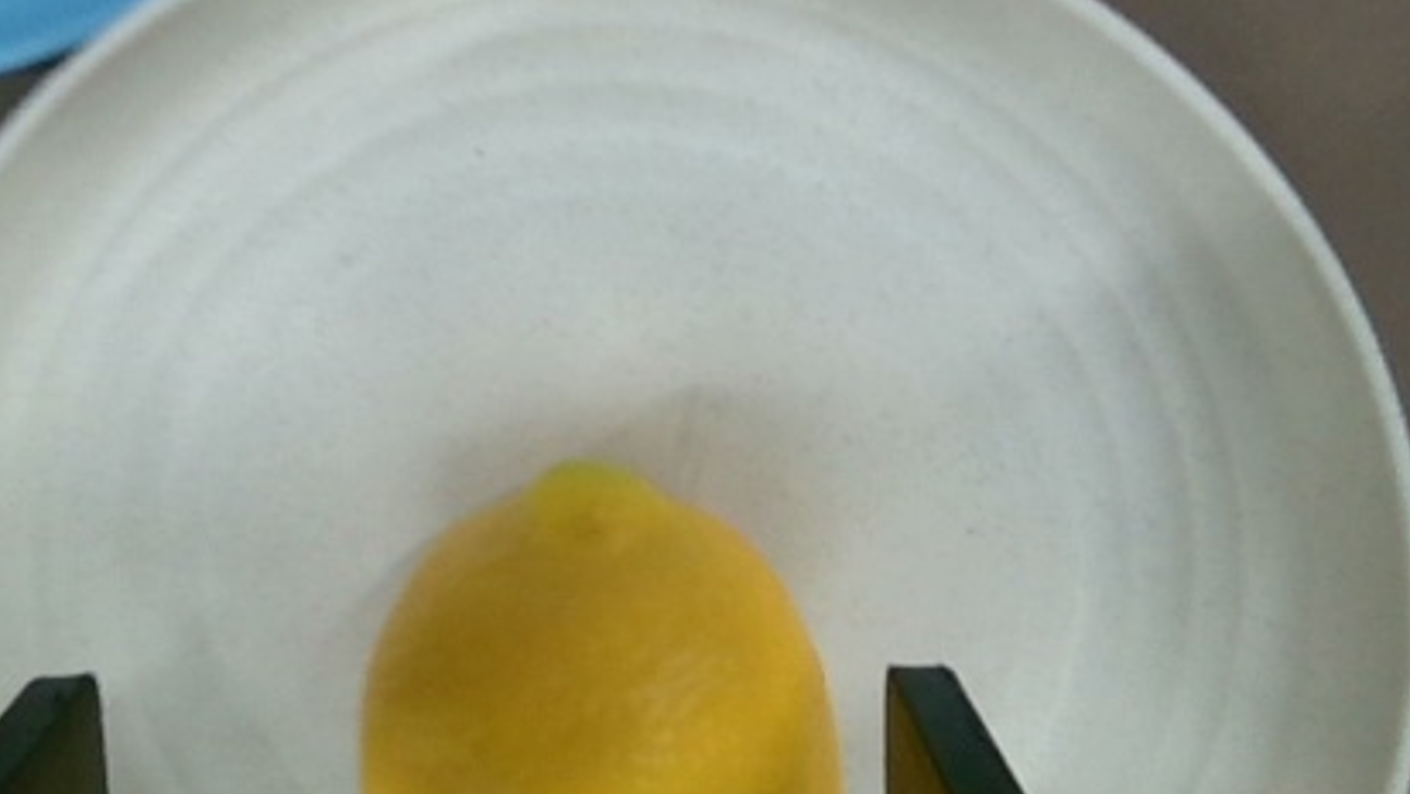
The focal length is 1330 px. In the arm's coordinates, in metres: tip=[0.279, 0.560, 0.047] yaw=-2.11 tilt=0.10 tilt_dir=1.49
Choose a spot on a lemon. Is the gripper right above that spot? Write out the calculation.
Lemon: pixel (610, 785)
Going straight down, the gripper lands at: (496, 692)
Offset right in the picture ≈ 0.015 m
Offset up in the picture ≈ -0.002 m
Picture right, in the arm's axes = (cos(yaw), sin(yaw)) = (cos(-2.11), sin(-2.11)) = (-0.513, -0.858)
Picture up, in the arm's axes = (-sin(yaw), cos(yaw)) = (0.858, -0.513)
Move = offset right · picture right + offset up · picture up = 0.015 · (-0.513, -0.858) + (-0.002) · (0.858, -0.513) = (-0.009, -0.012) m
Goal = tip + move = (0.279, 0.560) + (-0.009, -0.012) = (0.270, 0.548) m
Length of the move = √((-0.009)² + (-0.012)²) = 0.015 m
Lined up (within 0.02 m)? 0.015 < 0.02, so yes
